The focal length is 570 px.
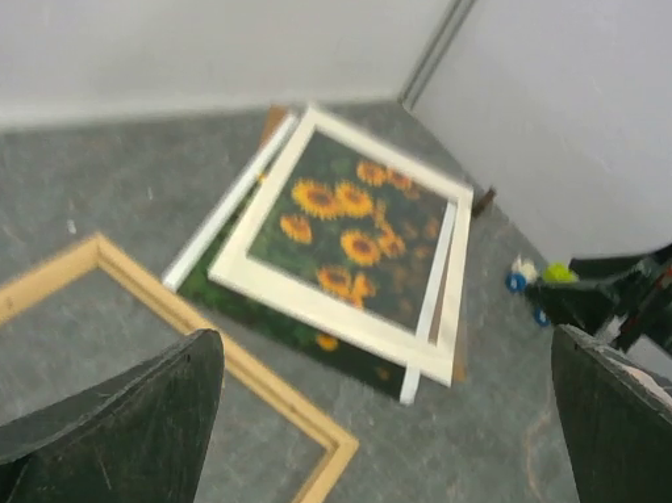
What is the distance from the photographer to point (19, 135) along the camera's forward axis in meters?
0.661

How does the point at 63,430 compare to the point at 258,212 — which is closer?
the point at 63,430

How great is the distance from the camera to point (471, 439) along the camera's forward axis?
0.621 meters

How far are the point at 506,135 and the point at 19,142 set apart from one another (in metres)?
0.709

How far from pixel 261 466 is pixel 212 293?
0.192 metres

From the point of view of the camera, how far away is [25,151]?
65.0cm

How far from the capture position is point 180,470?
121 mm

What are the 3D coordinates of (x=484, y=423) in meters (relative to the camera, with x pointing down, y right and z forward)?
(0.200, 0.174, 0.642)

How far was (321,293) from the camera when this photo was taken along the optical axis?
676 mm

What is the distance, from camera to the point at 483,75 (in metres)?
0.964

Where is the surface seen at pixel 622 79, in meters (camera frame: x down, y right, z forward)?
(-0.251, 0.417, 0.792)

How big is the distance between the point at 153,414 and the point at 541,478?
0.622 m

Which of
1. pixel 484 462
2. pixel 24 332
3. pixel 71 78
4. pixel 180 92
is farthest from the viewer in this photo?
pixel 180 92

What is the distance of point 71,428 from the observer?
0.283ft

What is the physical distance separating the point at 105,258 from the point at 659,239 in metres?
0.739

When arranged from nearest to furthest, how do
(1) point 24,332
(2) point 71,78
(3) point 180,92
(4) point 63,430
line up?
(4) point 63,430
(1) point 24,332
(2) point 71,78
(3) point 180,92

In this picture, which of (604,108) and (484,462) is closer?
(484,462)

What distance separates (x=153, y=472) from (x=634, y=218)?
34.14 inches

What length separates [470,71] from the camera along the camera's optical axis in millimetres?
984

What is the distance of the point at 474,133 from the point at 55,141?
65.8 centimetres

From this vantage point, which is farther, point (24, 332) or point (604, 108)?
point (604, 108)

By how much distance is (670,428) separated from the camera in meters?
0.079

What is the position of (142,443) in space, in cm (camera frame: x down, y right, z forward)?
(3.4, -3.4, 10.3)
